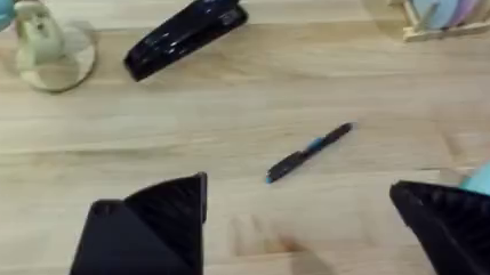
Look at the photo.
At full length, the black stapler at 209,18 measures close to 0.17m.
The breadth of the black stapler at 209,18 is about 0.05m.
